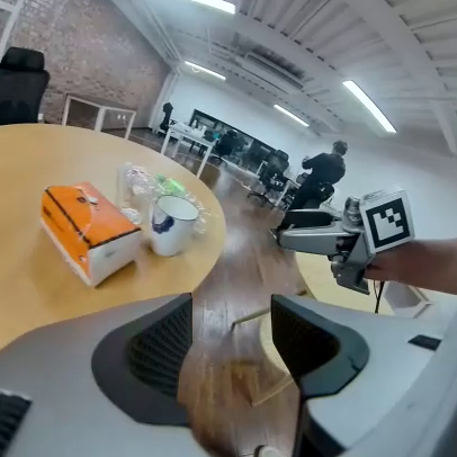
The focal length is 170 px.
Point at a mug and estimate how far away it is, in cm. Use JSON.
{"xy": [167, 243], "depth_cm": 27.7}
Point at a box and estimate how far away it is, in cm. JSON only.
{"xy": [93, 235], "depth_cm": 16.4}
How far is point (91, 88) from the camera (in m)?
2.13
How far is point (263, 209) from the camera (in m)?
3.42
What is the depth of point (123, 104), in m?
3.38
